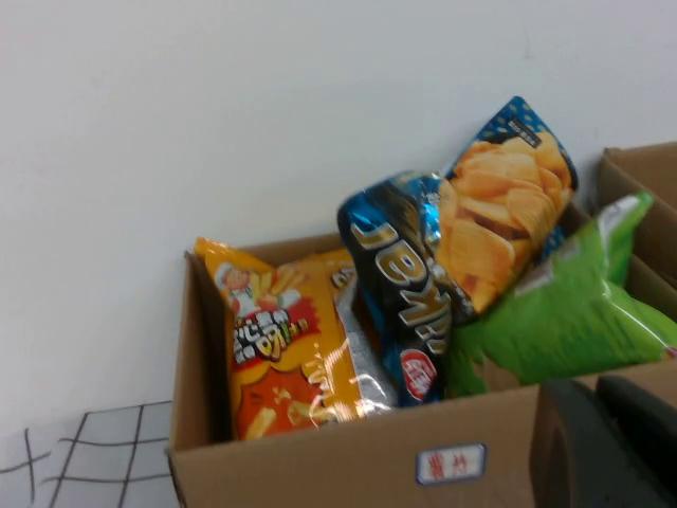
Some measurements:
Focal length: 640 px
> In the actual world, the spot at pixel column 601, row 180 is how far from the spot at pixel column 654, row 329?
0.182 metres
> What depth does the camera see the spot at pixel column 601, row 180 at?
0.521 metres
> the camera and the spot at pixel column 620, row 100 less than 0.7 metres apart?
Yep
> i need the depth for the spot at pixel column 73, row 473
0.525 metres
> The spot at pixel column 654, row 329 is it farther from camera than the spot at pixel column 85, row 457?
Nope
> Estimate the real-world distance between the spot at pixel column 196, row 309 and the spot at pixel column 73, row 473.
0.189 metres
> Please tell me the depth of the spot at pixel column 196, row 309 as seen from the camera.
0.463 metres
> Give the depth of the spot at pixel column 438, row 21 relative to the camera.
0.444 metres
